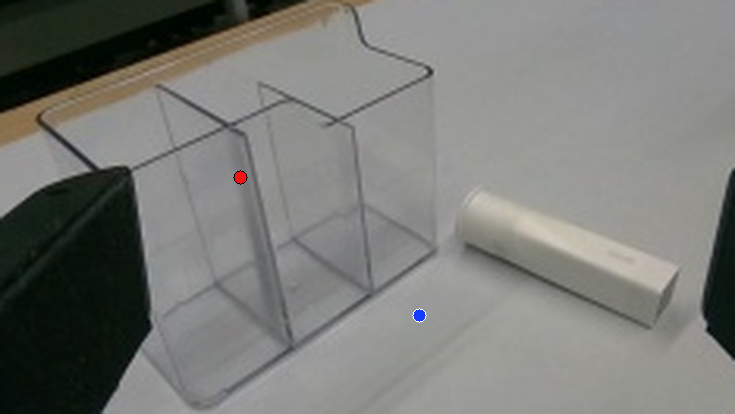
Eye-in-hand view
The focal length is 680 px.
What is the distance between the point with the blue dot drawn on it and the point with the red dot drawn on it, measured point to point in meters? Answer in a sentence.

Going straight from the point with the blue dot drawn on it to the point with the red dot drawn on it covers 0.102m.

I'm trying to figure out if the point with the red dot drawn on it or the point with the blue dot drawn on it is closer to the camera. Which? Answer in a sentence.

Of the point with the blue dot drawn on it and the point with the red dot drawn on it, the one nearer the lens is the point with the red dot drawn on it.

